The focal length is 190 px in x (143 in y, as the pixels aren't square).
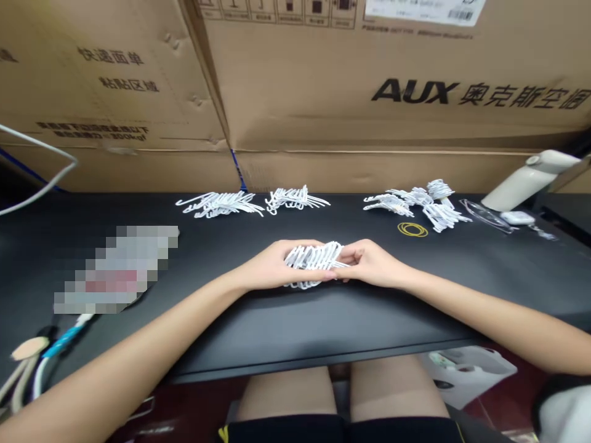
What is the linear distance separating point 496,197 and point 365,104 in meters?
0.430

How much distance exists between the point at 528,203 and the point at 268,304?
2.257 ft

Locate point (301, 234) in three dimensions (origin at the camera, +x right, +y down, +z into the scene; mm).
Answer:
(14, 34, 376)

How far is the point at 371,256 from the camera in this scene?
23.5 centimetres

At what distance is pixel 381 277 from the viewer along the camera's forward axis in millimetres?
219

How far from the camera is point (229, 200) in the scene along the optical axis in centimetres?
39.8

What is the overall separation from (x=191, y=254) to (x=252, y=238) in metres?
0.099

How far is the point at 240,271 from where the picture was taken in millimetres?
236

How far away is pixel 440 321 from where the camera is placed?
0.711 feet

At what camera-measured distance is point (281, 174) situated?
0.430 meters

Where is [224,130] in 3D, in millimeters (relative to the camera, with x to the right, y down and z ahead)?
(-118, -207, 357)

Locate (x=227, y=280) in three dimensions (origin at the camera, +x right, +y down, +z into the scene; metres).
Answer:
(-0.073, 0.087, 0.228)

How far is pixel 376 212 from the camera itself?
410mm

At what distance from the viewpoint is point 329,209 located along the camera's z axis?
0.415m

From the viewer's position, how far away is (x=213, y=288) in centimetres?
22.2

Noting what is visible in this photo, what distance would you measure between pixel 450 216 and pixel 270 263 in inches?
14.10

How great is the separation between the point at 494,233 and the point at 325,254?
40.6cm
